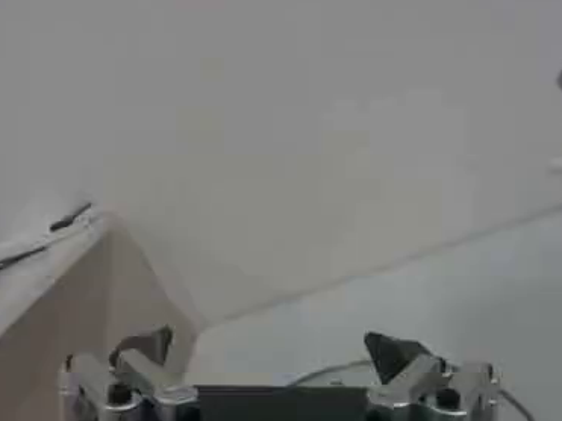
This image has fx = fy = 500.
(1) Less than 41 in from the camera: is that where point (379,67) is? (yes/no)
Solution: Yes
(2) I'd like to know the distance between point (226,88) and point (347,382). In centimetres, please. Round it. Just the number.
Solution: 37
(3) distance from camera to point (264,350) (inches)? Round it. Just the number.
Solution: 24
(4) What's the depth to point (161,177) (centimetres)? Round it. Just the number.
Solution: 66
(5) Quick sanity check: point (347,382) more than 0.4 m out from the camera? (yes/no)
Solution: Yes
